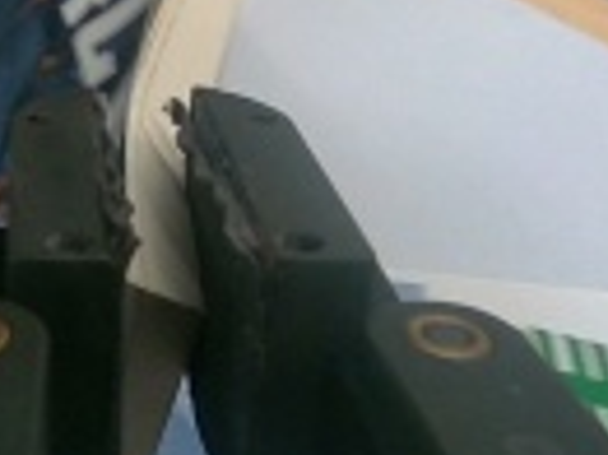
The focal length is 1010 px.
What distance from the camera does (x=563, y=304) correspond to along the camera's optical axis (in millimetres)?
369

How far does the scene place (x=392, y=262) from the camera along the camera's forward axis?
383mm

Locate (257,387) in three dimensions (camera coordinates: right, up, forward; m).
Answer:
(-0.004, -0.012, 0.080)

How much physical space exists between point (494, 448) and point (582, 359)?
30.2 centimetres

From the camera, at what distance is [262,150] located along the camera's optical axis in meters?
0.093

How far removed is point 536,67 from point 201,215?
15.36 inches

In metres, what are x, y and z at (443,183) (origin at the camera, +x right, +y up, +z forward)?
(0.050, 0.018, 0.412)

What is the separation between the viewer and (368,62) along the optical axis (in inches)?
17.58

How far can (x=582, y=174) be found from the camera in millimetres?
426

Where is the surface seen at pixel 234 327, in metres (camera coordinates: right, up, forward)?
(-0.006, -0.008, 0.083)

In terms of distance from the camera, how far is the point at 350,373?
0.254 feet

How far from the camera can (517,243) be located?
0.400m

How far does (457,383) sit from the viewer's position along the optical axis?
0.232 ft

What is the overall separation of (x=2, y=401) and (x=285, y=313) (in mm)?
24

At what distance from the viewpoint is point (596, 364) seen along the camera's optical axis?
355 mm
